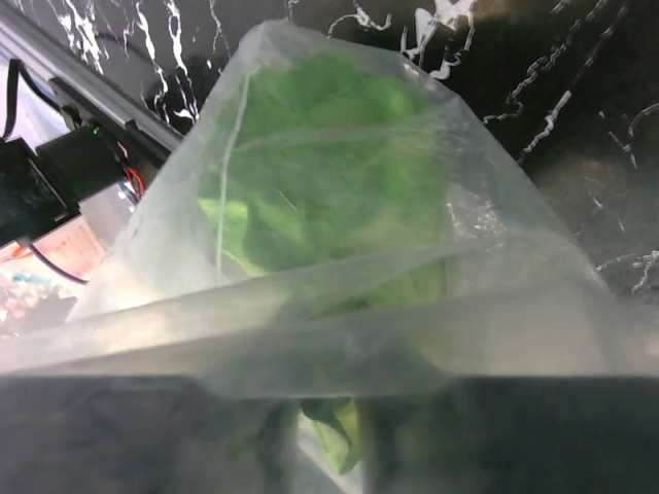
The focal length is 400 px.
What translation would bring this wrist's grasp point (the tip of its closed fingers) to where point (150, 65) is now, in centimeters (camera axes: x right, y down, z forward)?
(-12.8, -15.2, 13.5)

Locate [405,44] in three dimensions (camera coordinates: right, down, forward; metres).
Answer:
(0.027, -0.078, 0.151)

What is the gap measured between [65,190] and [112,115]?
3.26 inches

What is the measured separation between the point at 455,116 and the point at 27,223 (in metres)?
0.365

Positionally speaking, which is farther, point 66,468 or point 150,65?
point 150,65

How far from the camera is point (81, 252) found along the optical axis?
2.696 ft

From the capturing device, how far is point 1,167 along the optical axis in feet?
1.087

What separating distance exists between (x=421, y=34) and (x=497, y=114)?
0.131 ft

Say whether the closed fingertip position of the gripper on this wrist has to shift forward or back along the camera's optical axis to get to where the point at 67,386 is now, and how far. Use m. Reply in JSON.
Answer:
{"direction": "back", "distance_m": 0.115}

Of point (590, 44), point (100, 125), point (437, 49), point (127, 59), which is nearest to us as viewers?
point (590, 44)

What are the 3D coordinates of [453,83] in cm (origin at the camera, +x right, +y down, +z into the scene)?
(4.4, -6.2, 14.7)

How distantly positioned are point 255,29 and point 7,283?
797mm

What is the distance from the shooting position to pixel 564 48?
119 mm

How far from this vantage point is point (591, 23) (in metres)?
0.111

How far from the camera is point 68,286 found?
0.843 m

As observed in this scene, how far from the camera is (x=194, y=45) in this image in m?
0.237

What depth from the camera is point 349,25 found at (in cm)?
16.1

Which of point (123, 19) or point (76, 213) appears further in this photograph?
point (76, 213)

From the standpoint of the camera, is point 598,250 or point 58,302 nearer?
point 598,250

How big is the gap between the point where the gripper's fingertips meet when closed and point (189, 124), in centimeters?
21.4

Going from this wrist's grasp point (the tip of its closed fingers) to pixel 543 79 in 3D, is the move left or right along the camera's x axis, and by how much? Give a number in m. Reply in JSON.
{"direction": "right", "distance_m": 0.069}

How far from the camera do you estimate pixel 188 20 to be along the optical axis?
0.742ft

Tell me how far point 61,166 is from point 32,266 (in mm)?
513

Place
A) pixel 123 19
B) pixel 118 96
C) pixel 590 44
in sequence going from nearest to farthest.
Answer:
pixel 590 44 → pixel 123 19 → pixel 118 96

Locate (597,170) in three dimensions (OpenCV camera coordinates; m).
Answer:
(0.088, -0.027, 0.133)

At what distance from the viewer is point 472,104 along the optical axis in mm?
148

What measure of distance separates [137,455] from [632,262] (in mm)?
167
